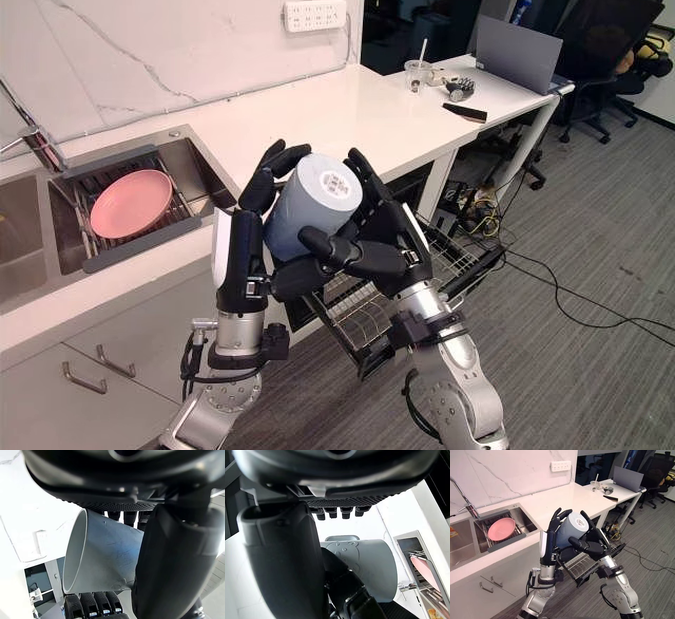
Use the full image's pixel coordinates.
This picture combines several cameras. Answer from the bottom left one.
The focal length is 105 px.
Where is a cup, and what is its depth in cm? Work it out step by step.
Location: (105, 556)
Edges: (94, 591), (109, 518)
Apparent size = sqrt((109 - 94)^2 + (591 - 518)^2) = 75 px
Real size: about 6.3 cm
Depth = focal length * real size / apparent size = 105 * 6.3 / 75 = 8.8 cm
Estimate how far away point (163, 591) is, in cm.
6.0
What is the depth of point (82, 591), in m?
0.085
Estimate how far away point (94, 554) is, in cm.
7.8
